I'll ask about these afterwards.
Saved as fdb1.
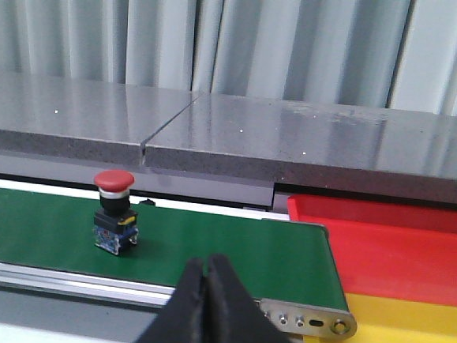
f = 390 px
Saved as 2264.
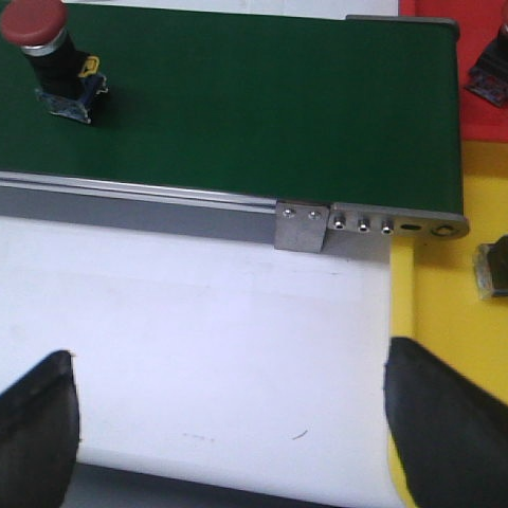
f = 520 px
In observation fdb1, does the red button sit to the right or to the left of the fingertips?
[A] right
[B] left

B

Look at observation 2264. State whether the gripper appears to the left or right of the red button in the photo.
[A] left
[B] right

B

